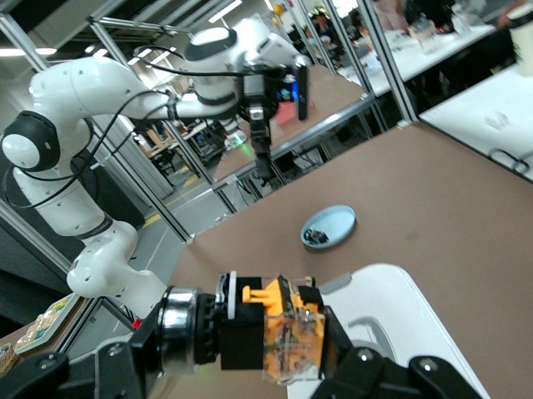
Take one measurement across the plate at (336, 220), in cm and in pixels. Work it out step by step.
True size ≈ 18.5 cm
Edge pixels: (302, 242), (354, 213)
Apparent size = √((354 - 302)² + (242 - 213)²) = 60 px
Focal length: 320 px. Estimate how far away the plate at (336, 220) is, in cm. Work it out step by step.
Distance from the camera = focal length · true size / apparent size = 320 · 18.5 / 60 = 98.7 cm
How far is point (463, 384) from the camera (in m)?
0.094
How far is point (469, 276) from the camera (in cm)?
63.2
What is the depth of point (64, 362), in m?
0.108
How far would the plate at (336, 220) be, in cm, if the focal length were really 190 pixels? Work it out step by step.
Distance from the camera = focal length · true size / apparent size = 190 · 18.5 / 60 = 58.6 cm
